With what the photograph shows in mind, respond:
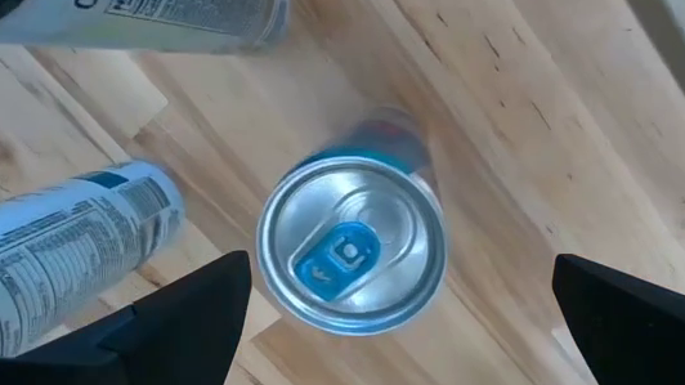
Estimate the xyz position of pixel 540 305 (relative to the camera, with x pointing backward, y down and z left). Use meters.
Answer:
(-0.247, 0.070, -0.122)

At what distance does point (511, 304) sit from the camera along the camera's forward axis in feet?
0.82

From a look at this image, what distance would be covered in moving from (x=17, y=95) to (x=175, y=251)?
0.425 feet

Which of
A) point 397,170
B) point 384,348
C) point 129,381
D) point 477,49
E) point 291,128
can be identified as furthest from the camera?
point 384,348

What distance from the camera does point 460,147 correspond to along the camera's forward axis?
0.23 meters

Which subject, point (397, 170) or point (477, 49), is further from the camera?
point (477, 49)

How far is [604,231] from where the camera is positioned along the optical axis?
0.749ft

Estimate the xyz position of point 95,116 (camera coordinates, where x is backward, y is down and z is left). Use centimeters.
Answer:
(-25.8, -4.5, 14.6)

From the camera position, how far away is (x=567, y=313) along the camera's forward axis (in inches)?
3.88

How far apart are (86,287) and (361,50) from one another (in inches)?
6.72

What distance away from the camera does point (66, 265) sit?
0.17 m

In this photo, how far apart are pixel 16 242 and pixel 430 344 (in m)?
0.22

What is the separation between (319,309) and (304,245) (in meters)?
0.02

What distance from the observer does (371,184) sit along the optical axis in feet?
0.35

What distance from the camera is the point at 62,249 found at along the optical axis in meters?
0.17

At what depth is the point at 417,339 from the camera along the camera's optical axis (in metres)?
0.27

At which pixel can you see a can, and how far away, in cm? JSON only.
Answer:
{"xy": [350, 242], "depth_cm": 10.9}

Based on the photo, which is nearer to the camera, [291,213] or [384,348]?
[291,213]
